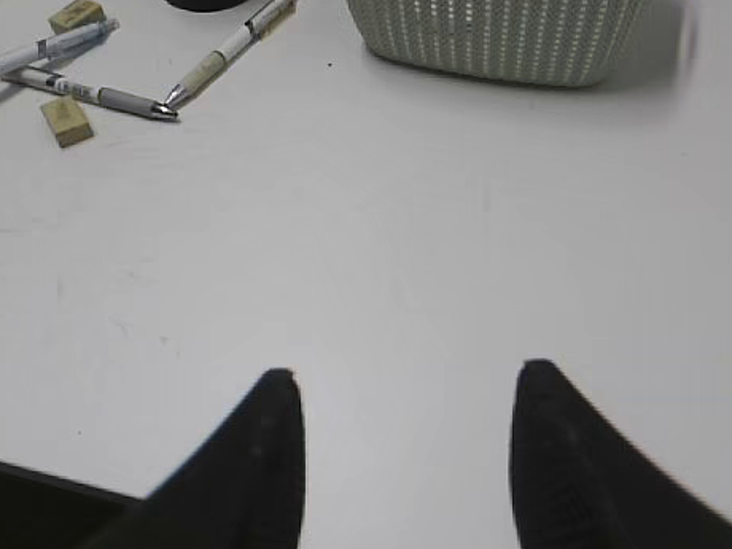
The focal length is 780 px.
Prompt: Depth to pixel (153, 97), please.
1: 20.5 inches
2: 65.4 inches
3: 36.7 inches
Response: 1

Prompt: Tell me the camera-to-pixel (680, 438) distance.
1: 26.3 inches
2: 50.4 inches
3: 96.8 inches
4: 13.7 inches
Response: 4

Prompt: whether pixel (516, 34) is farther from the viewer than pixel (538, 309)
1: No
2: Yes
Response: 2

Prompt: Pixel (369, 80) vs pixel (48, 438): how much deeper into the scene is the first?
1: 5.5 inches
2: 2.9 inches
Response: 1

